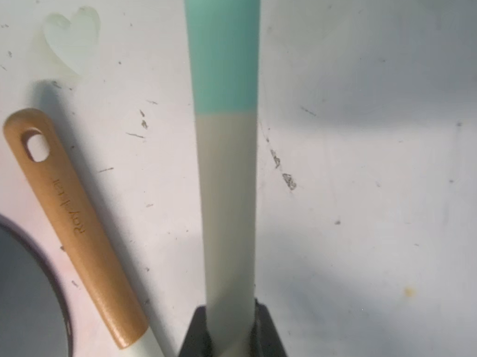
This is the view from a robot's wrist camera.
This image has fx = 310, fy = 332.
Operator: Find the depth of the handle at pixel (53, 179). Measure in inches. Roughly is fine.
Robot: ~6 in.
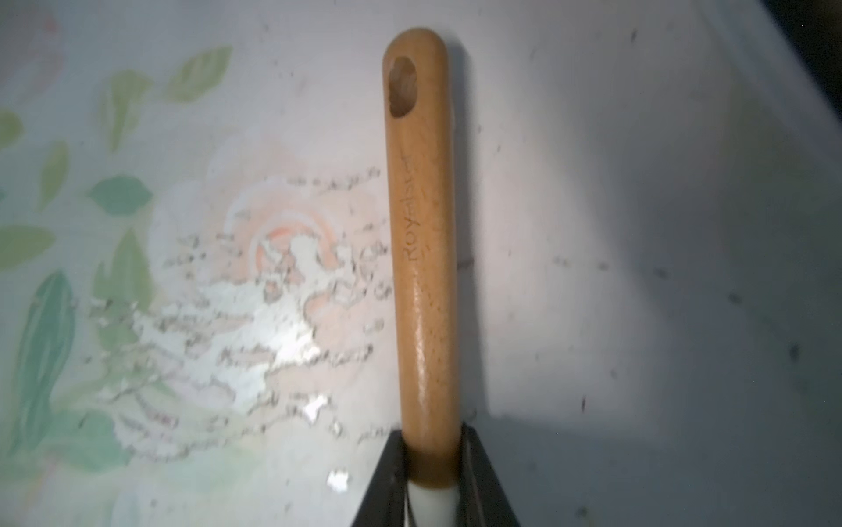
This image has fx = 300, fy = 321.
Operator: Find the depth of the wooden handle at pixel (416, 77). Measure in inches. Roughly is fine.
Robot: ~3 in.
